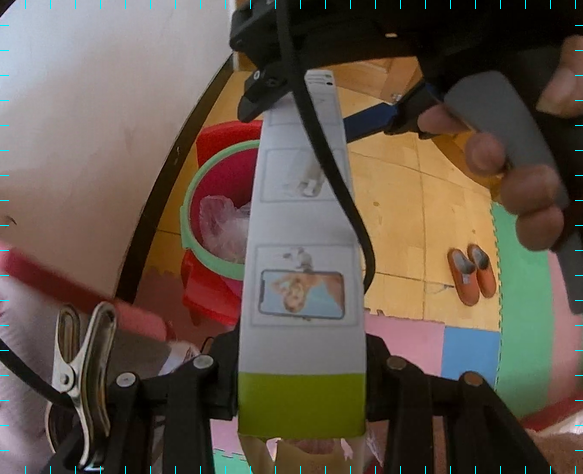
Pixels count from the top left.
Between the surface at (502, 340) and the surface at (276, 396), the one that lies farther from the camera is the surface at (502, 340).
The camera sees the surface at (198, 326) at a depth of seven hundred fifty millimetres.
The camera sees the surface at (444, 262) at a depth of nine hundred fifteen millimetres.
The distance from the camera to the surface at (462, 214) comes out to one thousand eight millimetres.
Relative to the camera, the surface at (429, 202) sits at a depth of one thousand one millimetres.
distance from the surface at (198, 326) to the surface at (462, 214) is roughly one thousand one hundred forty-seven millimetres
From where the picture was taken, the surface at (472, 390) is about fifty-five millimetres away.
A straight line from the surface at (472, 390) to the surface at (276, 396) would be sixty millimetres long.
